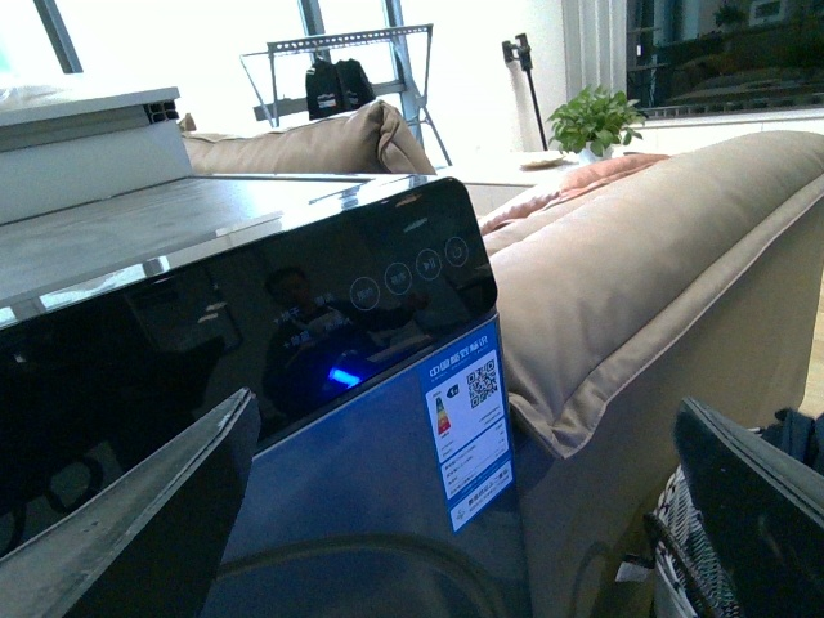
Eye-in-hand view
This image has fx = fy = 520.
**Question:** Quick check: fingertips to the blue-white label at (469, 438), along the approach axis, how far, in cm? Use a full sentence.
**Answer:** To be level with the blue-white label at (469, 438), the gripper must still advance 17.9 cm.

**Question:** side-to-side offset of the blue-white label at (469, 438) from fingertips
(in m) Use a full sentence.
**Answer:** With respect to the gripper tips, the lateral displacement of the blue-white label at (469, 438) is 0.029 m right.

